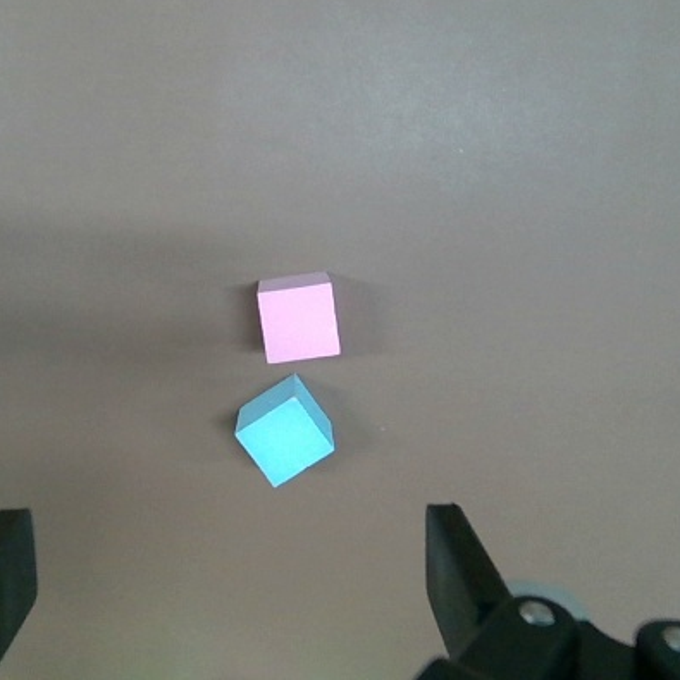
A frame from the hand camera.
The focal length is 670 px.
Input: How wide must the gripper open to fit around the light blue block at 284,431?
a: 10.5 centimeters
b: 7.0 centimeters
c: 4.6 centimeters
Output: b
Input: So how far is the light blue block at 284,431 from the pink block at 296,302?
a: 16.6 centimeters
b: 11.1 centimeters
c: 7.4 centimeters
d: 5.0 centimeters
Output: b
